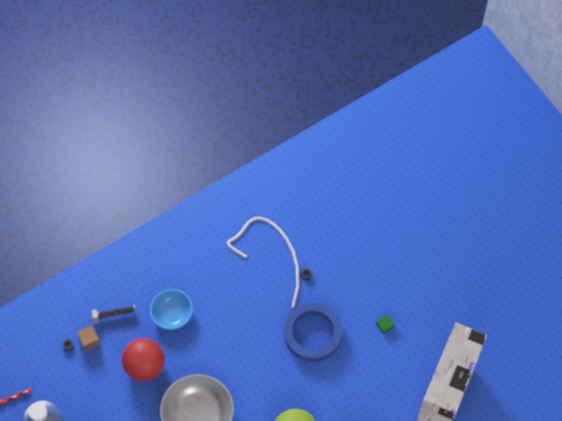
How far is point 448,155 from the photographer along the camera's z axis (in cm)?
270.5

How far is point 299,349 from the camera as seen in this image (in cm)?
251.7

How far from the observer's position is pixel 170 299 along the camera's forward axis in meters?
2.577

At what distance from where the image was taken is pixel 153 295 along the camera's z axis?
8.490 feet

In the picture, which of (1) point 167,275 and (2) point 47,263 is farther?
(2) point 47,263

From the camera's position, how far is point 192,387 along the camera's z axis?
2501 mm

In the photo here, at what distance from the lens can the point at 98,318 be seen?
255.3cm

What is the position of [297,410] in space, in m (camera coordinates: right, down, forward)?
(0.028, 0.351, 2.430)

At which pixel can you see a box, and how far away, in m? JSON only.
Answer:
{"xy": [452, 374], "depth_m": 2.326}

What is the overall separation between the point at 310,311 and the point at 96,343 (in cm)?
39.5

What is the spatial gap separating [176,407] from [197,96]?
1.173 meters

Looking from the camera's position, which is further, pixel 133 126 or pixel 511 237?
pixel 133 126

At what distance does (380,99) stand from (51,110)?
1.041 meters

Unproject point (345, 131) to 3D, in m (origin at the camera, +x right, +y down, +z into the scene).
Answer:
(0.127, -0.156, 2.729)

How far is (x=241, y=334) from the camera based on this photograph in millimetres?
2555

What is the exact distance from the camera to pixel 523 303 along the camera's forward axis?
2578 millimetres

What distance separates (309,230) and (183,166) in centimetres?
82.1
